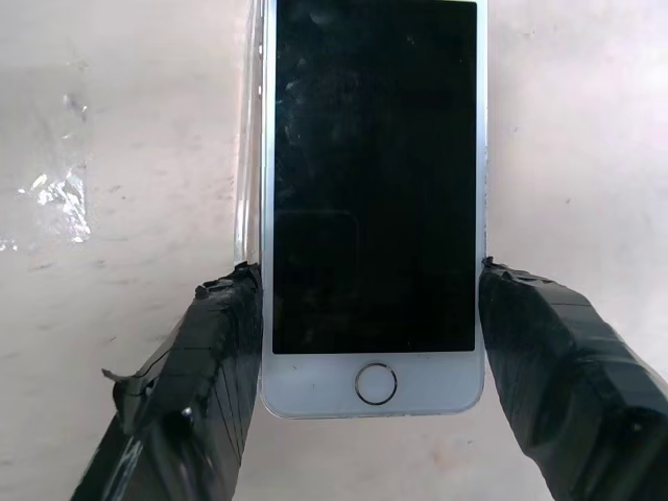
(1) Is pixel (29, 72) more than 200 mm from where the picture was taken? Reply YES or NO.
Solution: NO
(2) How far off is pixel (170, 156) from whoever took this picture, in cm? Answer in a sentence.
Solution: In this image, the depth of pixel (170, 156) is roughly 12.3 cm.
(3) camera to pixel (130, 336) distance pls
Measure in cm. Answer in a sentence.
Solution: Pixel (130, 336) is at a depth of 11.7 cm.
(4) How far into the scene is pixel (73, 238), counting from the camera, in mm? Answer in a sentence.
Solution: Pixel (73, 238) sits 118 mm from the camera.
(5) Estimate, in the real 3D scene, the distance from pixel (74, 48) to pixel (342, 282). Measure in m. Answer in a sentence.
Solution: Going straight from pixel (74, 48) to pixel (342, 282) covers 0.106 m.
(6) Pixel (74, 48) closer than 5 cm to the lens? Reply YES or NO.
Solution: NO
